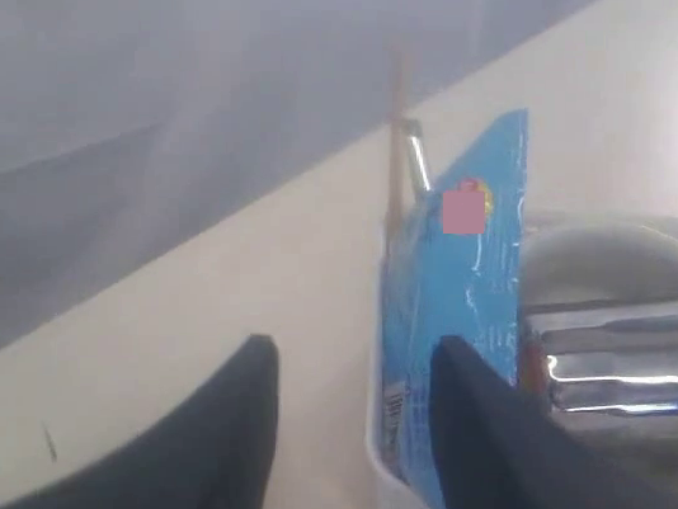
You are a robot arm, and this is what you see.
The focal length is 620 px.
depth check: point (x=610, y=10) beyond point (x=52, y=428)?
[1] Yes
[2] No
[1] Yes
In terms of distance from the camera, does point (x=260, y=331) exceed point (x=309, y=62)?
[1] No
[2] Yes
[1] No
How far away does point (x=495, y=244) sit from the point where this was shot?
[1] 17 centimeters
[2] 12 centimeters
[1] 17 centimeters
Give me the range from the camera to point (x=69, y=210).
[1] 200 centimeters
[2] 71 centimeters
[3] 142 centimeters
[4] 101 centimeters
[2] 71 centimeters
